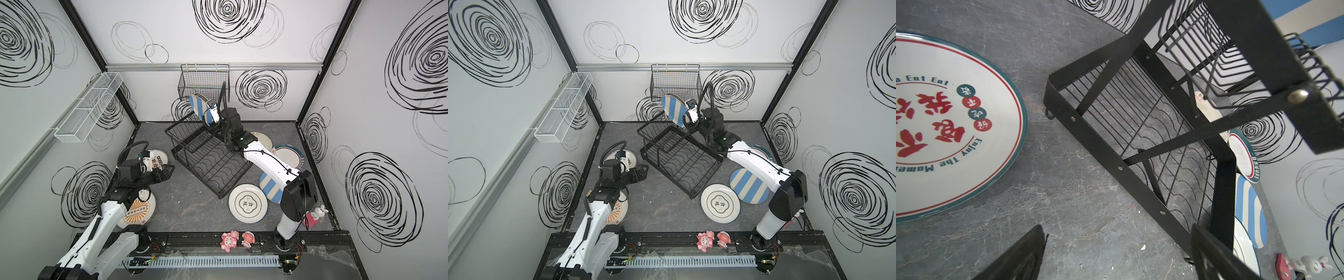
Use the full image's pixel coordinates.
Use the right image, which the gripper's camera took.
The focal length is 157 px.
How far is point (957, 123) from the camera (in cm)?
19.3
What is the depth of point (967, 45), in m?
0.233
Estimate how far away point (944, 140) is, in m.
0.182
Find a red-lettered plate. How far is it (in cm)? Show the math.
Position in the image: (944, 121)
Opposite edges: (961, 47), (961, 202)
Size in the image = 202 - 47 = 155 px
Real size ~ 18.6 cm
Distance from the camera = focal length * real size / size in the image = 157 * 18.6 / 155 = 18.8 cm
